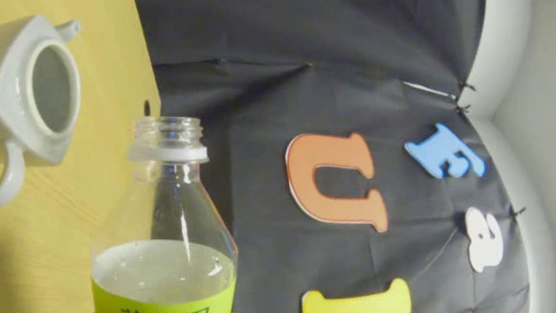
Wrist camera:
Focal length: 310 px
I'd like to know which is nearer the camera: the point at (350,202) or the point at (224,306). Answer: the point at (224,306)
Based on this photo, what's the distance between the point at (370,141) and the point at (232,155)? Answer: approximately 482mm
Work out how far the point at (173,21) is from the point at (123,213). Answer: approximately 905mm
